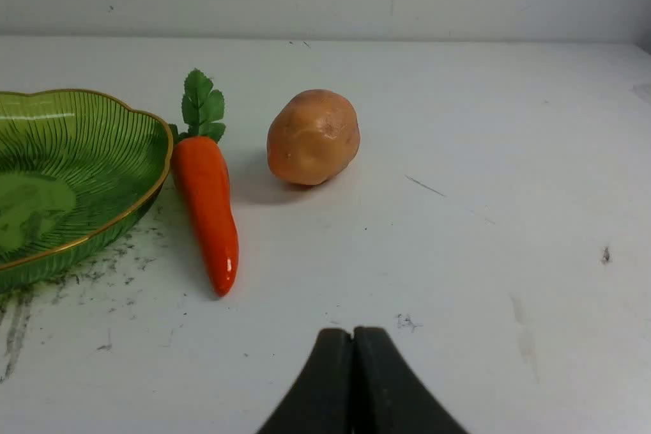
The potato at pixel (313, 137) lies at a distance from the longer carrot at pixel (208, 197) of about 0.086 meters.
The real width of the potato at pixel (313, 137) is roughly 0.082 meters.
The longer carrot at pixel (208, 197) sits 0.382 meters from the camera.
